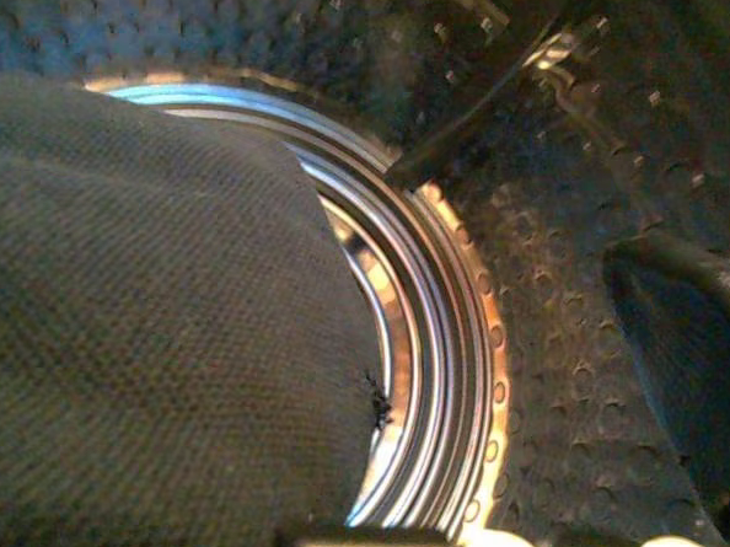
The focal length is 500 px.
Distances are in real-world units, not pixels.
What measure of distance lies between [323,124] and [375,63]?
88 millimetres

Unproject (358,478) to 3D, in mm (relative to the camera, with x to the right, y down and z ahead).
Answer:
(-1, 35, 85)

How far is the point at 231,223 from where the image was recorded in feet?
0.255

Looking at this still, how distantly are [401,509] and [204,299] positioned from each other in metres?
0.498

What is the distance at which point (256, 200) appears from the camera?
3.32 inches

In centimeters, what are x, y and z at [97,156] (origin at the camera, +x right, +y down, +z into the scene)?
(-4.1, -1.8, 7.6)

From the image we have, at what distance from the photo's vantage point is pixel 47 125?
0.248 ft

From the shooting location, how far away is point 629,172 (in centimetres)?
34.7

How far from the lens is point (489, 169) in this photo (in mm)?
500

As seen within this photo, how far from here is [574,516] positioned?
14.84 inches

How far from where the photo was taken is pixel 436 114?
50.0 cm

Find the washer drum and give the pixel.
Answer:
[535,343]

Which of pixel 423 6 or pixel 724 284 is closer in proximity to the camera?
pixel 724 284

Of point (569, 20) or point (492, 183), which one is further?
point (492, 183)

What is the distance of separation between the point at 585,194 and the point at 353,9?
267mm

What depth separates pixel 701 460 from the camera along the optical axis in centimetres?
7.2

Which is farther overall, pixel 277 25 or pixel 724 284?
pixel 277 25

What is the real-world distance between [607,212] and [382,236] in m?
0.245
